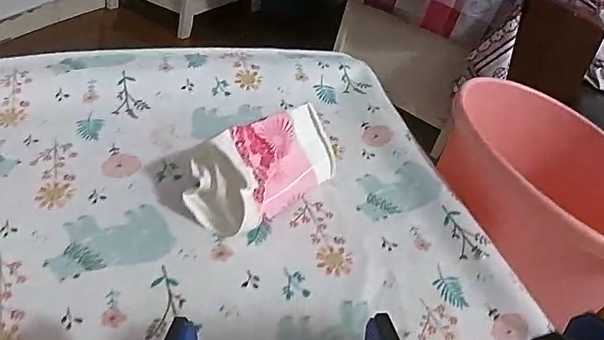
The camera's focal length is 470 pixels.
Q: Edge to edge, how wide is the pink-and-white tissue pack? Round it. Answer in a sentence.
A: It's about 5 centimeters across.
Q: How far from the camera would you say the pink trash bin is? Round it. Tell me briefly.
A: Looks like 25 centimeters.
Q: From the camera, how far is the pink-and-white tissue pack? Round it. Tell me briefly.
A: Maybe 24 centimeters.
